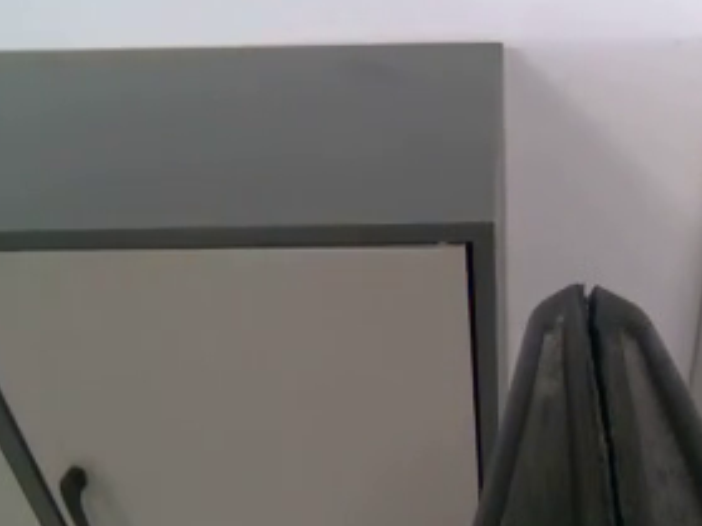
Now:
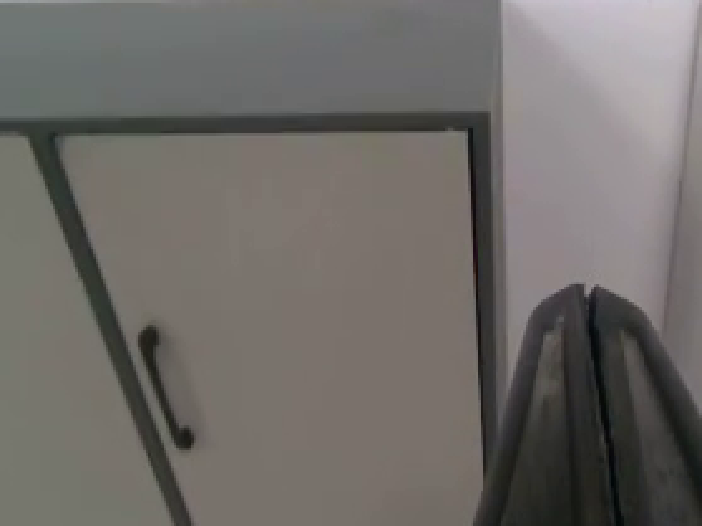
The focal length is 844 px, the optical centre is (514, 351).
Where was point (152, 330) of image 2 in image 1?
[78, 473]
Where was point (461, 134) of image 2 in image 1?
[458, 249]
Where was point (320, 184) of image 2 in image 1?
[279, 309]
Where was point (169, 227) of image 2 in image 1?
[91, 358]
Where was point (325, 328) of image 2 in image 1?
[291, 469]
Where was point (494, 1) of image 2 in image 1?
[495, 52]
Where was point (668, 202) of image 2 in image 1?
[694, 271]
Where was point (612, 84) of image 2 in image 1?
[632, 141]
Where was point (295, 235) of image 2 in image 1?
[249, 366]
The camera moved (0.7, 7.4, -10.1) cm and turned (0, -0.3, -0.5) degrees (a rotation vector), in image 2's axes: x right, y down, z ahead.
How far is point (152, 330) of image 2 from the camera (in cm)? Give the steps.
Same point in image 1: (78, 473)
Lens distortion: small
Corrected for the turn = (78, 473) rotated by (0, 0.3, 0.5) degrees = (83, 469)
Disparity in y = 469 − 330 = 139 px
Pixels from centre = 469 − 351 = 118 px
Depth = (focal length × move down − pixels from centre × move ahead) ÷ disparity = (844 × 7.4 − 118 × (-10.1)) ÷ 139 = (6245.6 − (-1191.8)) ÷ 139 = 7437.4 ÷ 139 = 53.5 cm
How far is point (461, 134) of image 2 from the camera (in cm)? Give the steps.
Same point in image 1: (458, 249)
Lens distortion: small
Corrected for the turn = (458, 249) rotated by (0, 0.3, 0.5) degrees = (463, 249)
Disparity in y = 249 − 134 = 115 px
Pixels from centre = 249 − 351 = -102 px
Depth = (focal length × move down − pixels from centre × move ahead) ÷ disparity = (844 × 7.4 − (-102) × (-10.1)) ÷ 115 = (6245.6 − 1030.2) ÷ 115 = 5215.4 ÷ 115 = 45.4 cm
